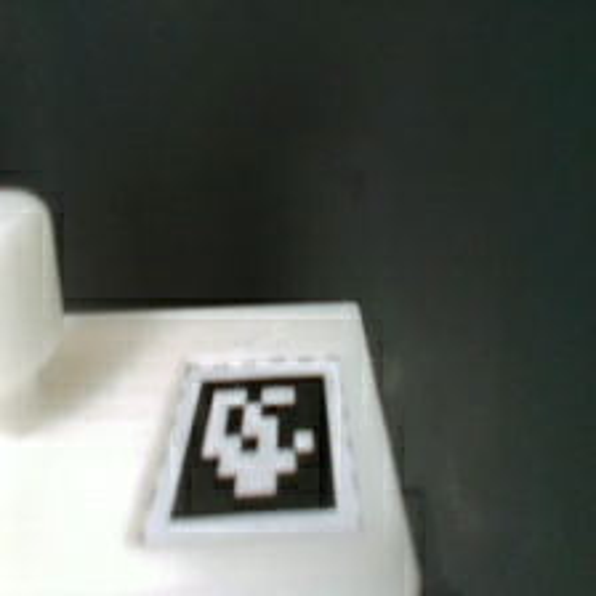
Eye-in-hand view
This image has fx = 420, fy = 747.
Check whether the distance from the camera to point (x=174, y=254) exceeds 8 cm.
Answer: yes
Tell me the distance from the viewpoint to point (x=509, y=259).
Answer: 13.5 cm, roughly.
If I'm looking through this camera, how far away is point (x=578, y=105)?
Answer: 12.5 cm.
